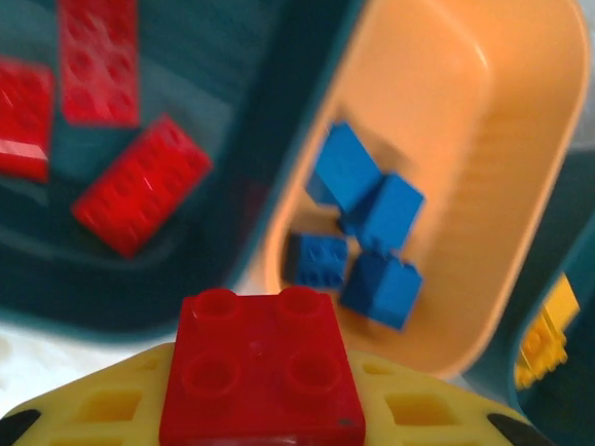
Which side of the image would the blue brick at pixel <344, 175> move toward on its way to the orange tub at pixel <461, 80>, the left or the right?
Answer:
right
what move in the camera's directions, left/right, up/down and forward/back, gets the blue brick at pixel <344, 175> to where the blue lego at pixel <383, 286> is? Give it in cm. A rough figure will do.
Answer:
3 centimetres right; 6 centimetres down; 2 centimetres forward
In image coordinates, must the orange tub at pixel <461, 80> move up or down to reach the blue lego at pixel <383, 286>?
Answer:
down
Is the blue lego at pixel <383, 286> too wide to fit between gripper fingers that open to 10 centimetres?
Answer:
nope
